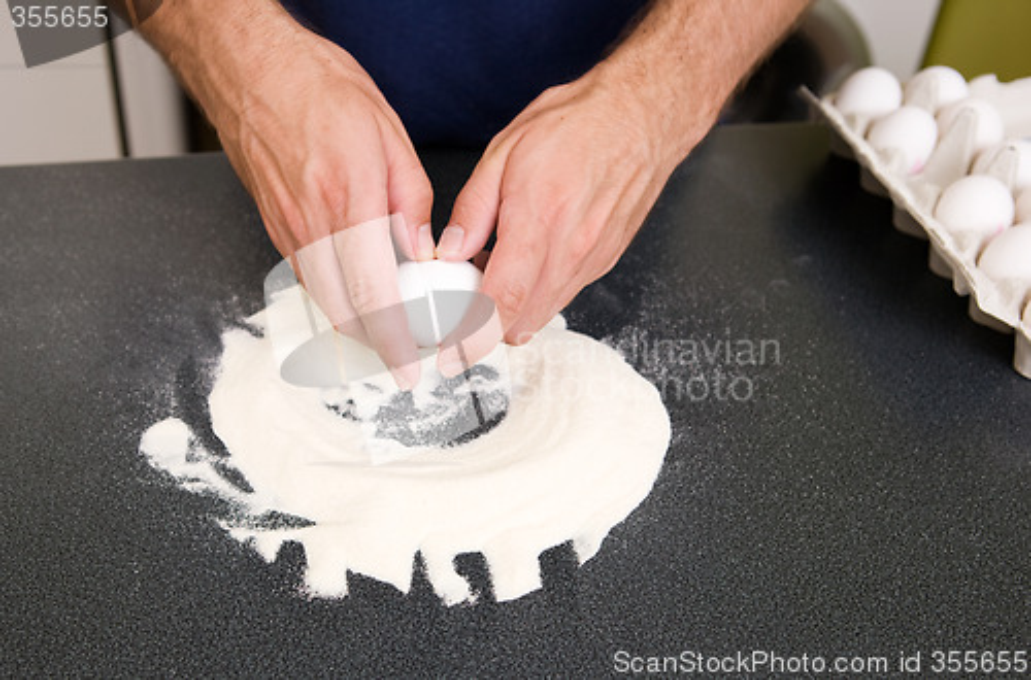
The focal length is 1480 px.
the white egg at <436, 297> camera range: 74.4 centimeters
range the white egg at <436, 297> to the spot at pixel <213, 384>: 14.2 centimeters
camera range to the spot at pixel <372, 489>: 73.7 centimeters
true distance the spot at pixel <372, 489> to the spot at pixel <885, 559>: 25.2 centimeters
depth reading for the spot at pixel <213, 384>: 79.9 centimeters
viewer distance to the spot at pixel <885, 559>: 71.3 centimeters
